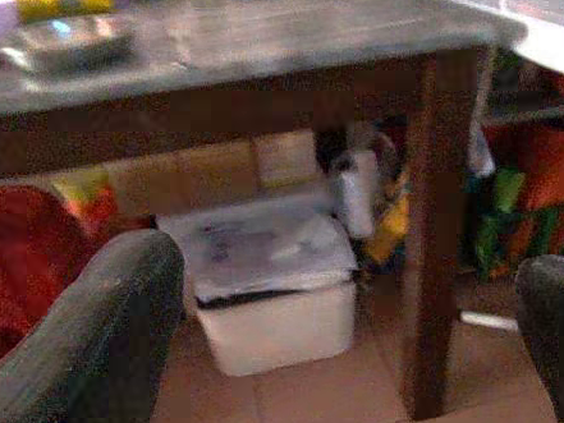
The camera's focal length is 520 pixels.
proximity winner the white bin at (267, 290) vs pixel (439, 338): pixel (439, 338)
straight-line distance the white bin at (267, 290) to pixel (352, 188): 0.288 m
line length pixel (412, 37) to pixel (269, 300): 0.571 m
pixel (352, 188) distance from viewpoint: 1.081 m
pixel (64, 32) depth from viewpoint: 0.626 m
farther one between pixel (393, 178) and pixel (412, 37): pixel (393, 178)
